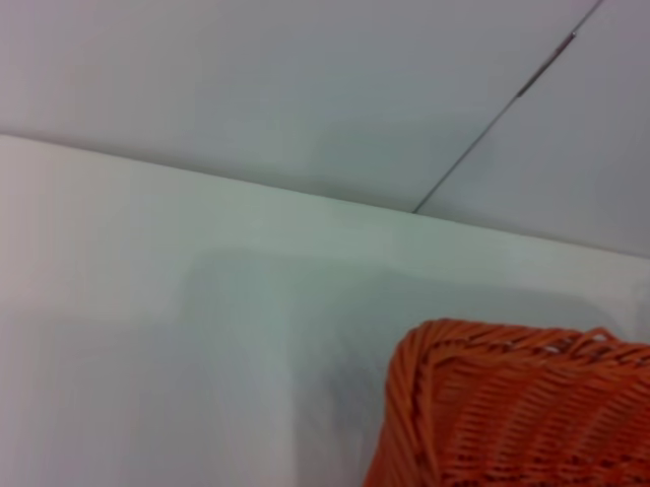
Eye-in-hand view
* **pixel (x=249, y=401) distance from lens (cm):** 29
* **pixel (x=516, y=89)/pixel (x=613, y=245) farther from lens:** pixel (x=613, y=245)
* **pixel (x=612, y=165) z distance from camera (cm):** 36
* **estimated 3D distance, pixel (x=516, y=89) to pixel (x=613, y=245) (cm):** 20
